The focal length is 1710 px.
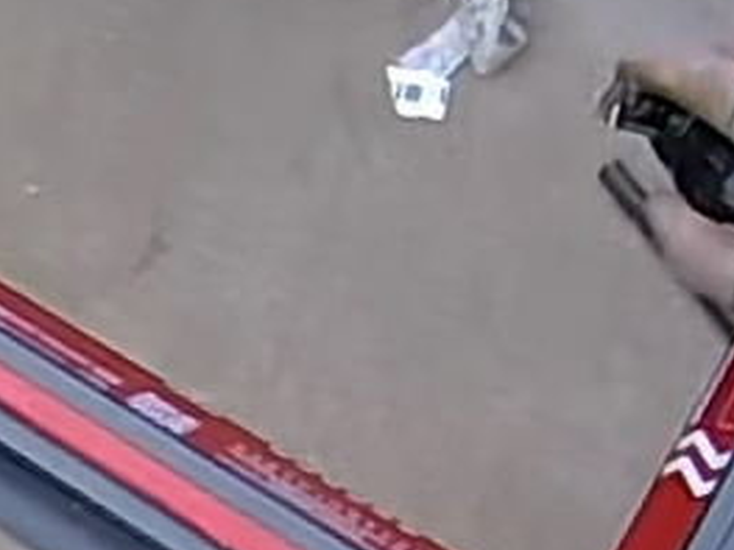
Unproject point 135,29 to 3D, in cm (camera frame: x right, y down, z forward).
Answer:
(-23.2, -24.6, 170.3)

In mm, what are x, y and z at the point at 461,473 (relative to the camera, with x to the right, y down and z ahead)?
(94, 195, 1696)

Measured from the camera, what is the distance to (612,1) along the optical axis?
1.68 m

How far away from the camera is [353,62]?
1698 millimetres

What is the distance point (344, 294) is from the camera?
1676 mm

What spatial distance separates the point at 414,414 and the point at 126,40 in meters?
0.47

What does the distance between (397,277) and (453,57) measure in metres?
0.22

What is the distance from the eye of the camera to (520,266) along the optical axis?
1.63 meters

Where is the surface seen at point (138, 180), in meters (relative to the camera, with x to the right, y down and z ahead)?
(-0.226, -0.094, 1.688)

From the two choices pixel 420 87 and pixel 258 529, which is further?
pixel 420 87

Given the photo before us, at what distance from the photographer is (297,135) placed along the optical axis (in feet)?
5.60

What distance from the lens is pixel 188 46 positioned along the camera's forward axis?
1699 millimetres

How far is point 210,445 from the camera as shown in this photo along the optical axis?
651 millimetres

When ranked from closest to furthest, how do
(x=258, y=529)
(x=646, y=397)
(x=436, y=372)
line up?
(x=258, y=529), (x=646, y=397), (x=436, y=372)

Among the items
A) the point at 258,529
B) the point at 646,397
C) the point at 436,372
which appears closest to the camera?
the point at 258,529

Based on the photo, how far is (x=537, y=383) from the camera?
1.67 metres

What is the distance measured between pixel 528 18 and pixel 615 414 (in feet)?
1.30

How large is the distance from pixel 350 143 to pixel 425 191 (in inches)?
4.19

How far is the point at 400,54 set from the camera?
1.68 metres

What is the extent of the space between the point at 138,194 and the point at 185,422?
1.06 metres

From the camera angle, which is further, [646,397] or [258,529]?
[646,397]

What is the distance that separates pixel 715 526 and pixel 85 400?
0.24 meters

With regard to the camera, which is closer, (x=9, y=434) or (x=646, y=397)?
(x=9, y=434)
